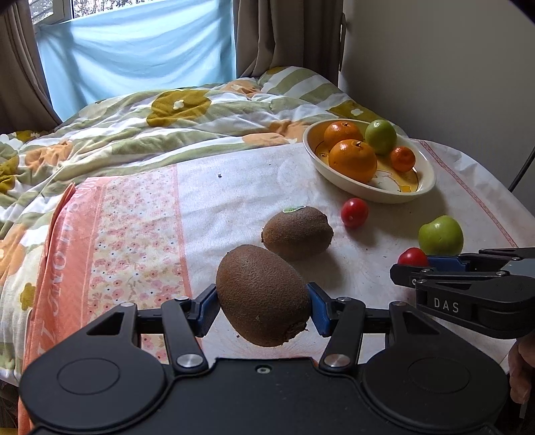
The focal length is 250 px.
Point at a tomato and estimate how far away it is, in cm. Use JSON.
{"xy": [353, 213], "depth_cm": 24.8}
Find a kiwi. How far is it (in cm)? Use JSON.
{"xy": [264, 299], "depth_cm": 12.1}
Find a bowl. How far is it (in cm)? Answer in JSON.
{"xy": [411, 184], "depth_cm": 31.2}
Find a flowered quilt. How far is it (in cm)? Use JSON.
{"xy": [138, 132], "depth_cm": 77.2}
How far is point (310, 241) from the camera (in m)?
0.21
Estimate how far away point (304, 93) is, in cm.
98.6
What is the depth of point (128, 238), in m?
0.25
